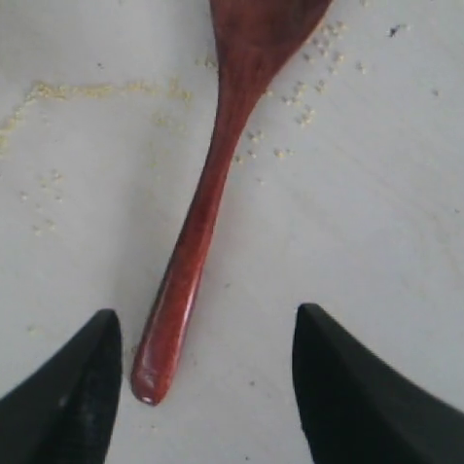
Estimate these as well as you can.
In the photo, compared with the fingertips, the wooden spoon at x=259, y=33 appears higher.
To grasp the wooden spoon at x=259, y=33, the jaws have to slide right.
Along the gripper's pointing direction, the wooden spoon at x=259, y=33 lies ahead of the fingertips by 2.6 inches.
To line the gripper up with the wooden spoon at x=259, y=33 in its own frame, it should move 0.7 inches right and 2.8 inches up.
